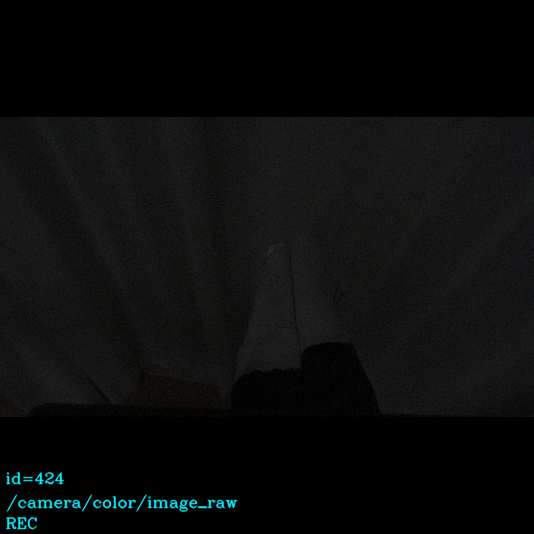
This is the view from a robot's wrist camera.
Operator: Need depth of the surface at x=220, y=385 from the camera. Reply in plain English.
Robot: Roughly 0.970m from the viewpoint.
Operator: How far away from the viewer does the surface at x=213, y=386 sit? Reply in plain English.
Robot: 1.017m from the camera.
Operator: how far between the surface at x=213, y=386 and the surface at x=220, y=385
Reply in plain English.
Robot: Estimated: 0.063m.
